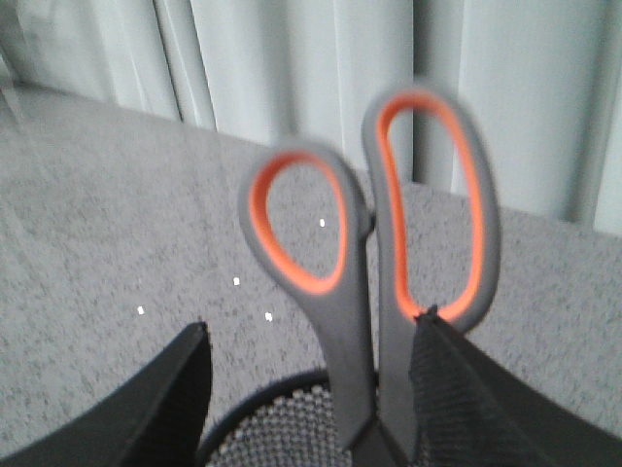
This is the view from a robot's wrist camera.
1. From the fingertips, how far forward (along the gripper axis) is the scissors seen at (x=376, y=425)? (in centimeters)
That'd be 1cm.
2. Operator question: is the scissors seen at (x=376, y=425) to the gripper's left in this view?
no
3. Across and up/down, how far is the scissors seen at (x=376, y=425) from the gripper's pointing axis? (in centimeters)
Go 2cm right and 3cm down.
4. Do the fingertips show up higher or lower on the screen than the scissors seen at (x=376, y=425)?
The fingertips are higher in the picture.
